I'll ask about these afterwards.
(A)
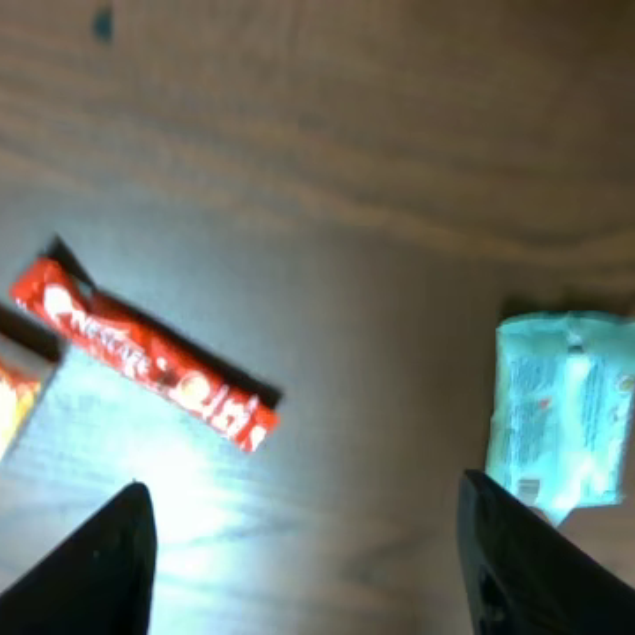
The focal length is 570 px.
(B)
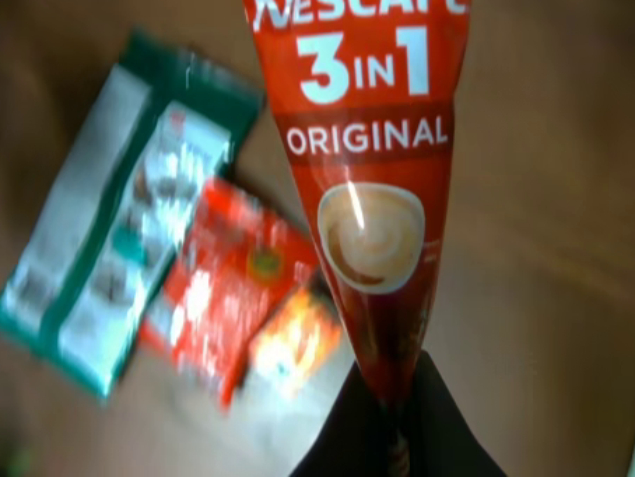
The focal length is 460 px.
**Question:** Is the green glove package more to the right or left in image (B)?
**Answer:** left

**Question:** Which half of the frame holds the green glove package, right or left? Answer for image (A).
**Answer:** right

